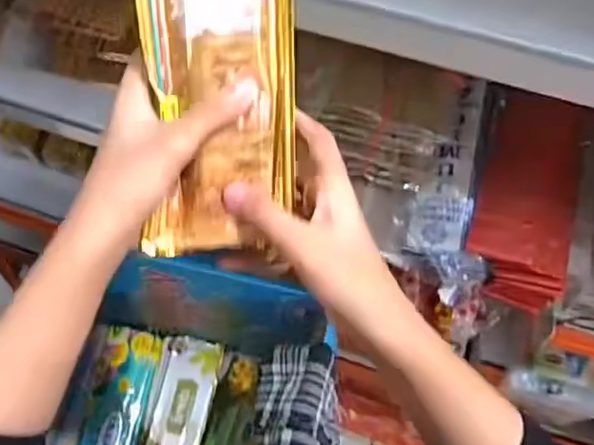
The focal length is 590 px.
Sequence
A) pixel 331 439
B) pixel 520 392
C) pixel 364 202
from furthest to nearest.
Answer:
pixel 520 392
pixel 331 439
pixel 364 202

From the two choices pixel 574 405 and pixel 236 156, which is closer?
pixel 236 156

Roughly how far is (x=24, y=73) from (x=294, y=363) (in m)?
0.474

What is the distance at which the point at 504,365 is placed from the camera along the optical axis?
34.97 inches

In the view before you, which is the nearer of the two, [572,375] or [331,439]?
[331,439]

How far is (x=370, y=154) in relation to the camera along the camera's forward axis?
1.950 ft

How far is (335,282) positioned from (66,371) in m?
0.164

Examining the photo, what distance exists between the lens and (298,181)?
36.8 centimetres

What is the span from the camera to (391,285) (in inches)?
13.07

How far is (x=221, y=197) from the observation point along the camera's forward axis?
0.323 m

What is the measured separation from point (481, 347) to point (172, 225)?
27.39 inches

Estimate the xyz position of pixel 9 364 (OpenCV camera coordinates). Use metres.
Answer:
(-0.155, 0.077, 0.293)

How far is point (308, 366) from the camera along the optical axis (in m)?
0.680

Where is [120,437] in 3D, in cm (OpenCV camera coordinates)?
(-28.3, 34.7, 89.6)

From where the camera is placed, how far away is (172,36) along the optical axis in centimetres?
33.6

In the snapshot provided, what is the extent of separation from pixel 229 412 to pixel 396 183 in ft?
1.677

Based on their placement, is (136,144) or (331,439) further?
(331,439)

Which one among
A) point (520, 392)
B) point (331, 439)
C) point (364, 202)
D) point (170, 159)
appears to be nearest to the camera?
point (170, 159)

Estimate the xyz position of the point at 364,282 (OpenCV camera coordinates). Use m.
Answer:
(0.034, 0.032, 0.319)

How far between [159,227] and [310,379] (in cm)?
39.9

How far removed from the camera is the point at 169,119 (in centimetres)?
32.1

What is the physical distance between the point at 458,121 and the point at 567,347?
0.414 metres

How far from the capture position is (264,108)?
1.076ft
